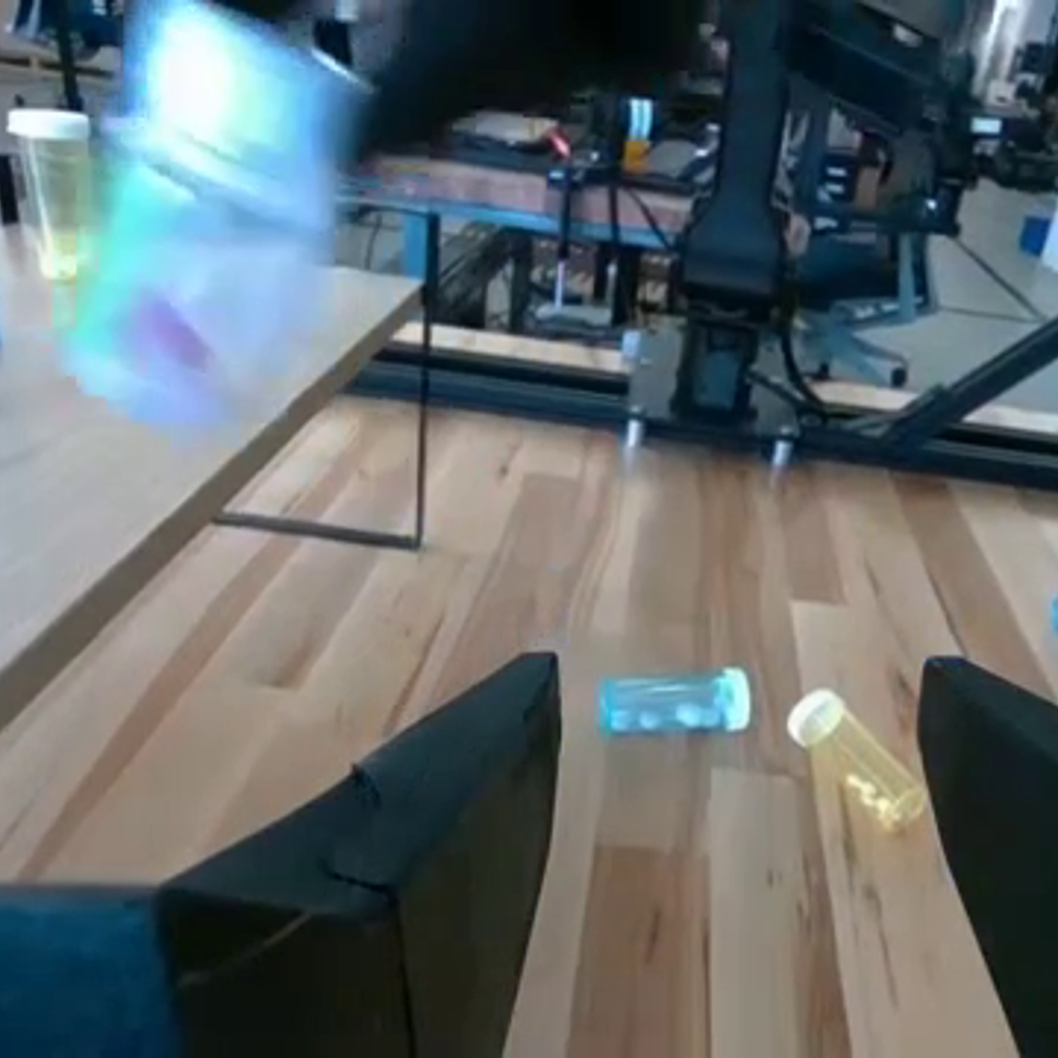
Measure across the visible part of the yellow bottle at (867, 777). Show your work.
True size ≈ 6.5 cm
Opposite edges: (797, 704), (908, 821)
Apparent size = √((908 - 797)² + (821 - 704)²) = 161 px
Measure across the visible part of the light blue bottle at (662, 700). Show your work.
True size ≈ 6.4 cm
Opposite edges: (600, 703), (747, 698)
Apparent size = √((747 - 600)² + (703 - 698)²) = 147 px
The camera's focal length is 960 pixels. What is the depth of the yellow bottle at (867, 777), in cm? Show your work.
Depth = focal length × true size / apparent size = 960 × 6.5 / 161 = 38.8 cm
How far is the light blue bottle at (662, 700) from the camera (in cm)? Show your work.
Depth = focal length × true size / apparent size = 960 × 6.4 / 147 = 41.8 cm
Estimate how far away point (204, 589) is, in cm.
46.1
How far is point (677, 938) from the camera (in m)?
0.32
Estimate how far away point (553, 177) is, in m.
1.62
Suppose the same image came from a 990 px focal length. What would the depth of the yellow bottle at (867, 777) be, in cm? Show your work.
Depth = focal length × true size / apparent size = 990 × 6.5 / 161 = 40.0 cm
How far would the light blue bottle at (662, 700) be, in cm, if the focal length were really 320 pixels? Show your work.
Depth = focal length × true size / apparent size = 320 × 6.4 / 147 = 13.9 cm
